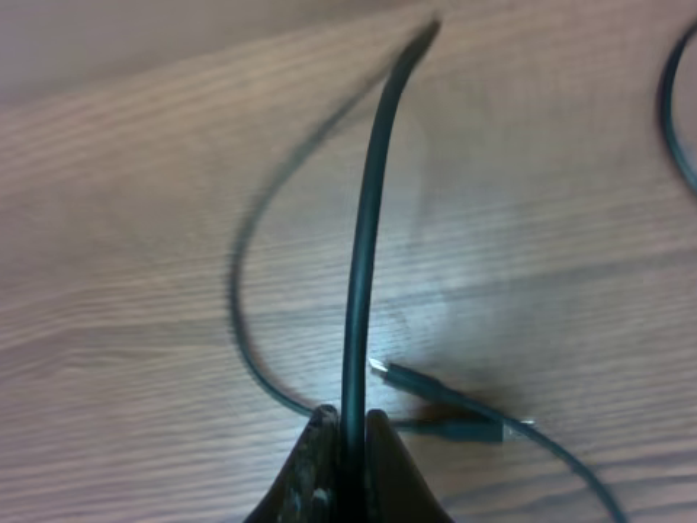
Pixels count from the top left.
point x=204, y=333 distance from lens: 10 in
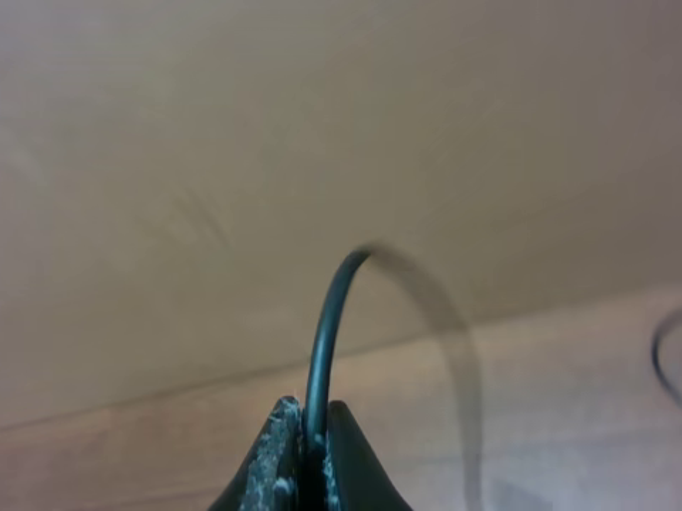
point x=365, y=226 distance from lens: 20 in
